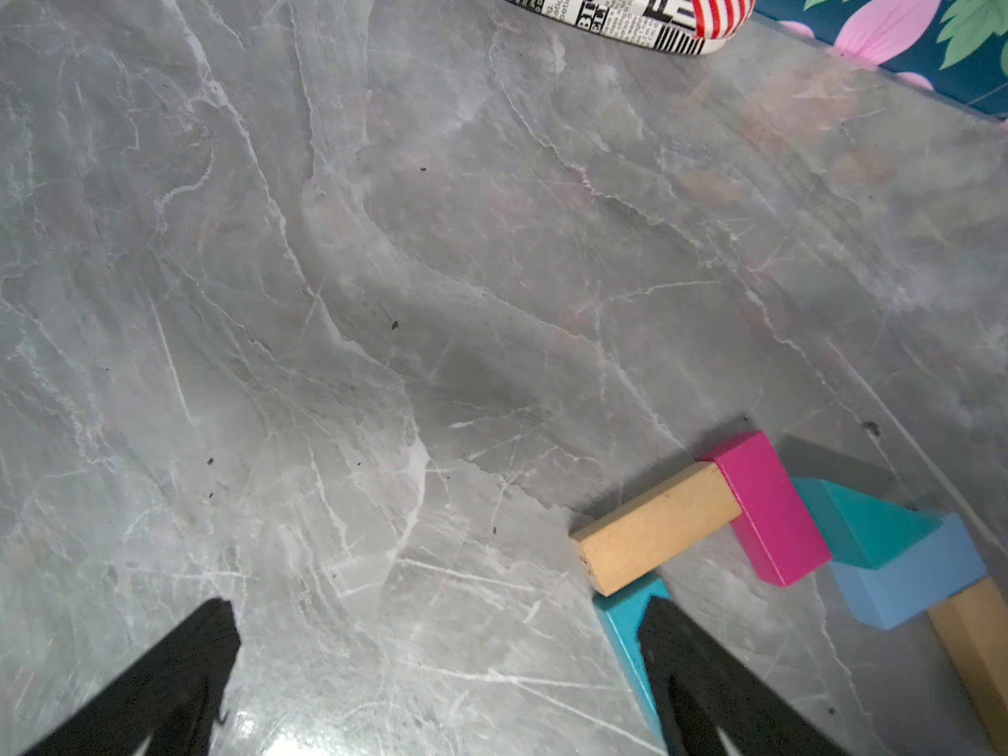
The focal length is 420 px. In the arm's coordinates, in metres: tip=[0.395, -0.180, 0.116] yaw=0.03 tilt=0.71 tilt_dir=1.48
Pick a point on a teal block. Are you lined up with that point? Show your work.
Teal block: pixel (618, 634)
Spot straight below the gripper: (426, 550)
Offset right in the image: about 0.083 m
Offset up in the image: about -0.032 m
Image right, in the arm's axes = (cos(yaw), sin(yaw)) = (cos(0.03), sin(0.03)) = (1.000, 0.030)
Image up, in the arm's axes = (-sin(yaw), cos(yaw)) = (-0.030, 1.000)
Move = offset right * image right + offset up * image up = 0.083 * (1.000, 0.030) + (-0.032) * (-0.030, 1.000) = (0.084, -0.030) m
Target = tip + move = (0.395, -0.180) + (0.084, -0.030) = (0.479, -0.210) m
Distance to move = sqrt(0.084^2 + (-0.030)^2) = 0.089 m
Lined up (within 0.02 m)? 0.089 >= 0.02, so no
